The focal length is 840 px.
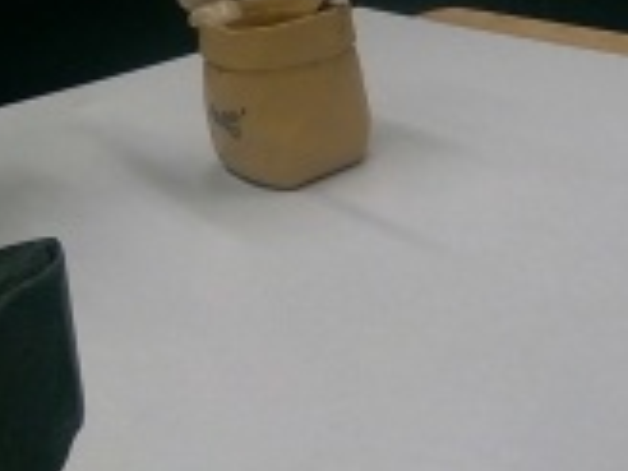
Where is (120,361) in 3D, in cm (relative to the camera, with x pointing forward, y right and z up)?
(28.9, -6.4, -4.2)

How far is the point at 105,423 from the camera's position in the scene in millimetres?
260

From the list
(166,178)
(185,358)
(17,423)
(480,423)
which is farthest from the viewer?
(166,178)

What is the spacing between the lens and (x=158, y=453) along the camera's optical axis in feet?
0.802

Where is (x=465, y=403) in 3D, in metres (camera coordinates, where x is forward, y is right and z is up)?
(0.240, 0.044, -0.049)

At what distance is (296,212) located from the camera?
14.71 inches

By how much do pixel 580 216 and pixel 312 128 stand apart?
0.421 feet

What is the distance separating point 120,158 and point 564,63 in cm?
27.5

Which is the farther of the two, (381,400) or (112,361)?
(112,361)

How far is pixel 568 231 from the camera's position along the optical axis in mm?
319

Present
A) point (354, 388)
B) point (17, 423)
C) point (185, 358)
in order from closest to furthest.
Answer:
point (17, 423) → point (354, 388) → point (185, 358)

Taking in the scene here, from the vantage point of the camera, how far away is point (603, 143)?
38.8 centimetres

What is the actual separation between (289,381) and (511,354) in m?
0.070

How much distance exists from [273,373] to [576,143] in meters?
0.207

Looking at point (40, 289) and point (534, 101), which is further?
point (534, 101)

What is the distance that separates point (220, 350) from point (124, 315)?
5.0 centimetres

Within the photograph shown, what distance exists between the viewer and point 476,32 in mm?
599

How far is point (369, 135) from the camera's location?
443 millimetres

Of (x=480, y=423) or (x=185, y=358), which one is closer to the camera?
(x=480, y=423)

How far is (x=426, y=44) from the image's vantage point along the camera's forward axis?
589 millimetres

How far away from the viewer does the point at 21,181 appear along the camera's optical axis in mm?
454

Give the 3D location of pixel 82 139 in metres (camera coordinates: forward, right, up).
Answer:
(0.505, -0.134, 0.057)

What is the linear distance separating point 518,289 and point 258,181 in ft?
0.510
